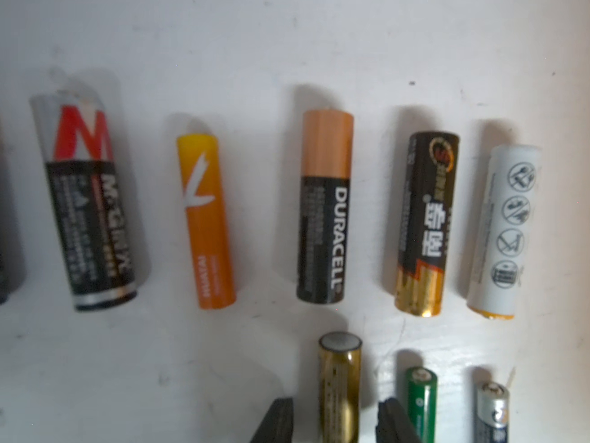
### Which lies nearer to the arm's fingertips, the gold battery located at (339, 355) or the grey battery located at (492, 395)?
the gold battery

